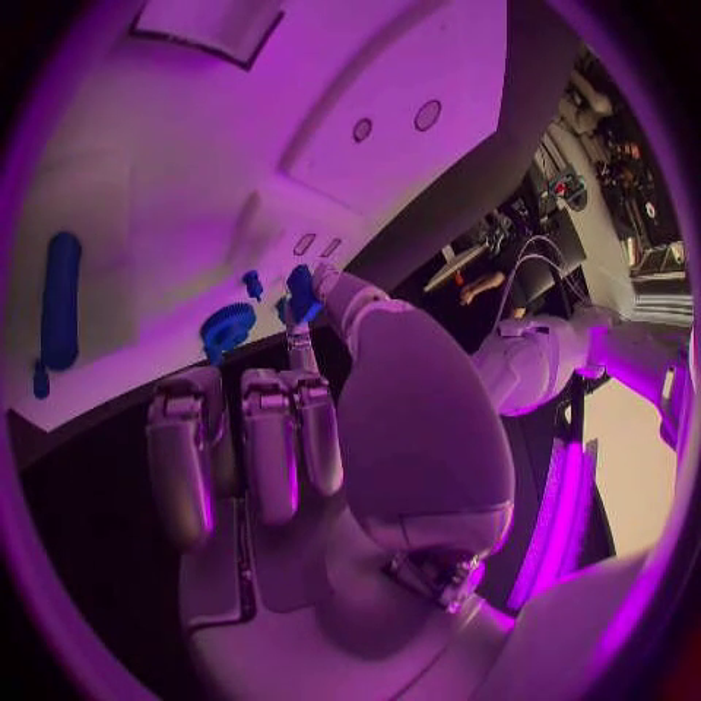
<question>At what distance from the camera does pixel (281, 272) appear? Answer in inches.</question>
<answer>The depth is 6.8 in.</answer>
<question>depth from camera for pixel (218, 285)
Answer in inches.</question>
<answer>Roughly 5.3 in from the viewpoint.</answer>
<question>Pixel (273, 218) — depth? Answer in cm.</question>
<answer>Roughly 11.0 cm.</answer>
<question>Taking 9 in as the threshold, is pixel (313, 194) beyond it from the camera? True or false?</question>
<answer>False</answer>
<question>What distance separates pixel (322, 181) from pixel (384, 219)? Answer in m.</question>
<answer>Looks like 0.115 m.</answer>
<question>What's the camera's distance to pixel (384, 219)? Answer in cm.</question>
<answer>I'd estimate 19.8 cm.</answer>
